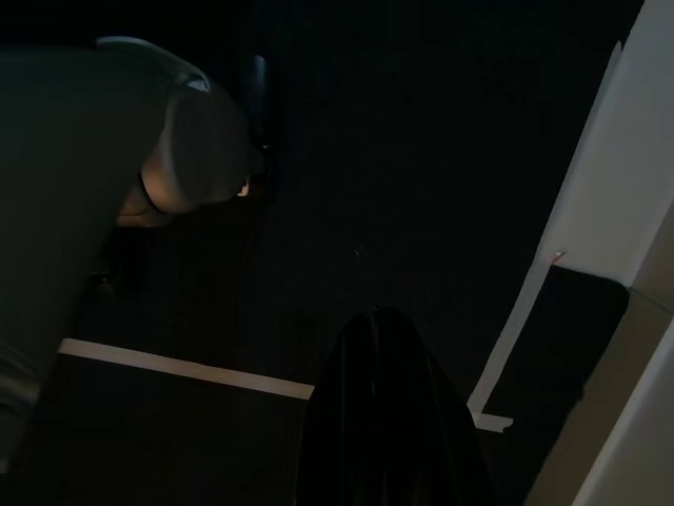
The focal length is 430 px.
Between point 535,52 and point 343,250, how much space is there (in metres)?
0.364

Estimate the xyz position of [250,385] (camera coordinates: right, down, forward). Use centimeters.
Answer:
(-13.7, 21.9, 67.2)

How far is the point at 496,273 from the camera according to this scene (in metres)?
0.628

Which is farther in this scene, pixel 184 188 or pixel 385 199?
pixel 385 199

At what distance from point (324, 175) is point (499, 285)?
305 mm

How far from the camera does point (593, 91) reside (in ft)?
1.856

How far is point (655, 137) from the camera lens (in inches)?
22.97

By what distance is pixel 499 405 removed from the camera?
2.260 feet

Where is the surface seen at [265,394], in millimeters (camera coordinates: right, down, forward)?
(-113, 235, 676)

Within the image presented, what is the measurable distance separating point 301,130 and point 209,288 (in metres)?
0.266

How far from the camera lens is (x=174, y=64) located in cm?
25.4

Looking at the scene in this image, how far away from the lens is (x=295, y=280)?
24.73 inches

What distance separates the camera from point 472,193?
1.969ft

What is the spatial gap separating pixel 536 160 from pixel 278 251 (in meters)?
0.383

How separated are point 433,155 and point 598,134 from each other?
0.228 metres

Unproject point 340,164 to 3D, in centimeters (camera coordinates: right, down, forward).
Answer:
(0.5, -11.2, 58.9)

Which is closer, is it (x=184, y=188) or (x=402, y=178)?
(x=184, y=188)

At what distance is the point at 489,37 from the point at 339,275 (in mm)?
375

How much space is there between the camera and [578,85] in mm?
563

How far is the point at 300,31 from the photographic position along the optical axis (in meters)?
0.543
